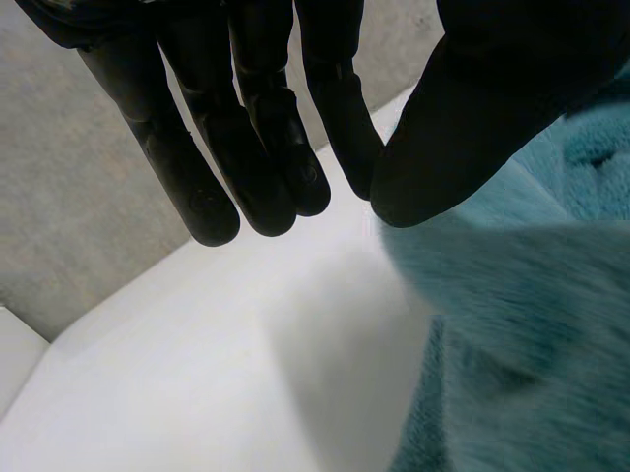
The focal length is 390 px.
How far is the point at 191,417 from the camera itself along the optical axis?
24.5 centimetres

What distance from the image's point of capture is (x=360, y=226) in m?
0.336

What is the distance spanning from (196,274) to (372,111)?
393 millimetres

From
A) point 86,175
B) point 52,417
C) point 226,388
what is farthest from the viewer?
point 86,175

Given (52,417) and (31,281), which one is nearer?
(52,417)

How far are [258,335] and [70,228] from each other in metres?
0.439

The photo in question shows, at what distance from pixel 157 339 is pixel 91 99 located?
360 mm

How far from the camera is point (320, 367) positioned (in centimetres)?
21.9

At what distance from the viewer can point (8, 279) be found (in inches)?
22.21

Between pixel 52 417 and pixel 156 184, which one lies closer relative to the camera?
pixel 52 417

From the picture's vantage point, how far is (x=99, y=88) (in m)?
0.524

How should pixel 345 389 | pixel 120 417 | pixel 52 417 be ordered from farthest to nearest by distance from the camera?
pixel 52 417, pixel 120 417, pixel 345 389

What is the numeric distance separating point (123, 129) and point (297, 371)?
477 millimetres

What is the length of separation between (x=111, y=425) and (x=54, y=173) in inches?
15.85

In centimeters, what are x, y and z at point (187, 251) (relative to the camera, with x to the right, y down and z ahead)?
(-19.2, 1.8, 57.8)

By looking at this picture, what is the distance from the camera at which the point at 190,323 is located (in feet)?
1.191

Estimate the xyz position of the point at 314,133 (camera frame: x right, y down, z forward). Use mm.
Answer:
(-2, -172, 627)

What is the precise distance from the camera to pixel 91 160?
0.547 metres

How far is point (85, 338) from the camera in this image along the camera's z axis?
0.504 m

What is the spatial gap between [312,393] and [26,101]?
551 mm

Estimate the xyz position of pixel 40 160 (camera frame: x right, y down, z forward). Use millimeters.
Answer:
(-381, -109, 530)

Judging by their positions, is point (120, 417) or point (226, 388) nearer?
point (226, 388)

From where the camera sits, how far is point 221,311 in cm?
34.6
